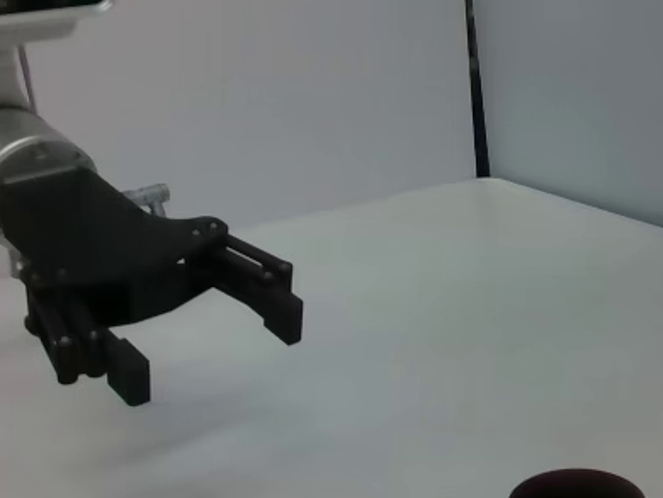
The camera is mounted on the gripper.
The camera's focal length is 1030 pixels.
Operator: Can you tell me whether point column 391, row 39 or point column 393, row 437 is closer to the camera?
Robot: point column 393, row 437
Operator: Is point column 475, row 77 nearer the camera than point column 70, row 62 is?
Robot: no
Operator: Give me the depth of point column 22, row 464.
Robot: approximately 0.540 meters
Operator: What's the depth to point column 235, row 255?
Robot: approximately 0.478 meters
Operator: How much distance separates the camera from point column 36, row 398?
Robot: approximately 0.622 meters
